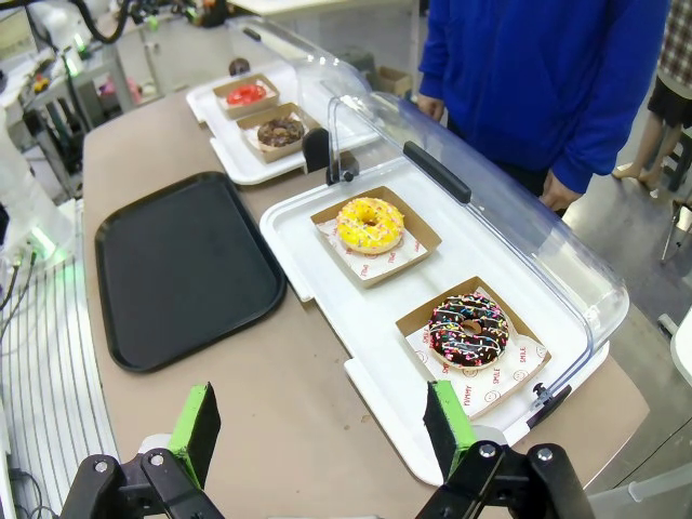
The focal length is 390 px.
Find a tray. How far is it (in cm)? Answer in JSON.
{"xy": [188, 270], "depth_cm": 54.5}
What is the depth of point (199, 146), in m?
0.75
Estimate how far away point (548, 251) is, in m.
0.33
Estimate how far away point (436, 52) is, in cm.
69.8
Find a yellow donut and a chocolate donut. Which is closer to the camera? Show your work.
Yellow donut: at (369, 222), depth ≈ 54.6 cm
Chocolate donut: at (279, 132), depth ≈ 71.0 cm
Depths: 54.6 < 71.0
Closer: yellow donut
